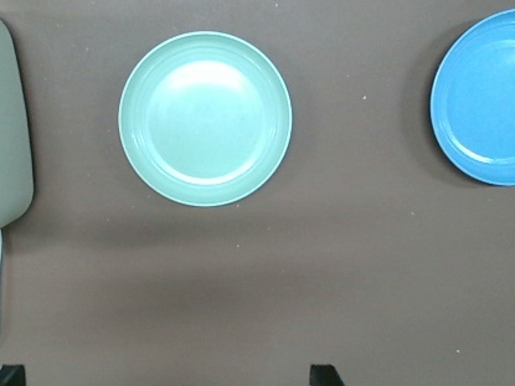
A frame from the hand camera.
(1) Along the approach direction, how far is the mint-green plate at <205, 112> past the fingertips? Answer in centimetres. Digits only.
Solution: 41.7
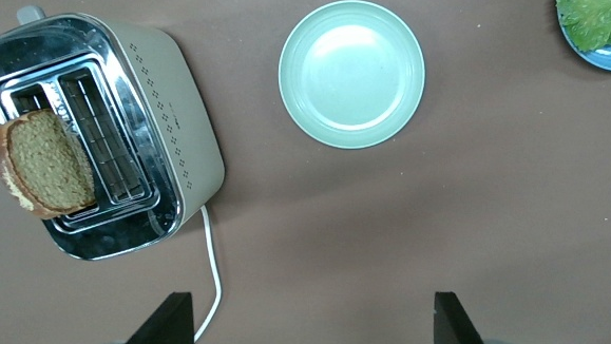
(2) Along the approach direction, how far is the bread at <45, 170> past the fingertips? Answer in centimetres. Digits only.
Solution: 23.6
